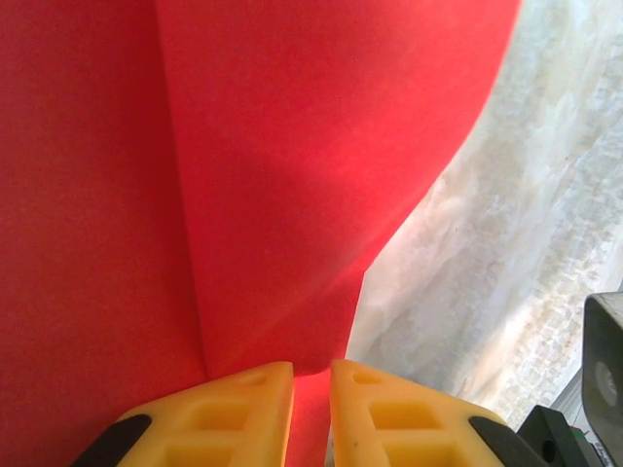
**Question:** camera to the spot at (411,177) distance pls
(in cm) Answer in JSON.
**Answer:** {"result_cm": 10.3}

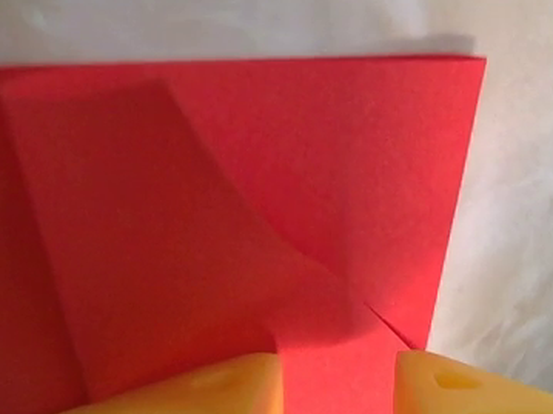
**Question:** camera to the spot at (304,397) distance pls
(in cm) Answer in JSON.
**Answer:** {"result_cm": 10.1}

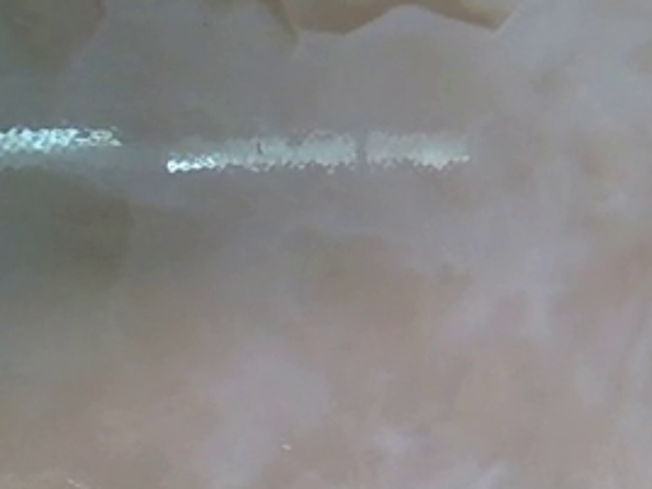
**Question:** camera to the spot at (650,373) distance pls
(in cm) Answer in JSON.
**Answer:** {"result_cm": 17.7}

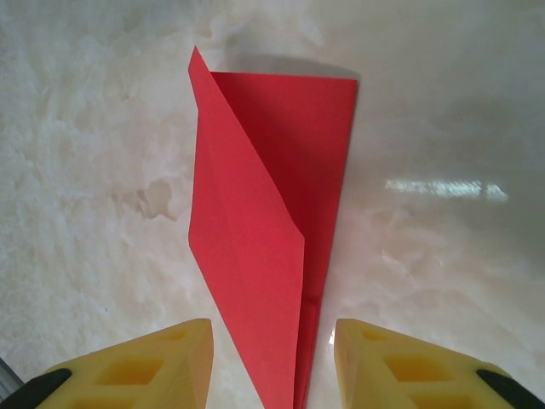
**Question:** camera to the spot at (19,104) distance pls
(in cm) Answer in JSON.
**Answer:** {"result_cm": 34.8}

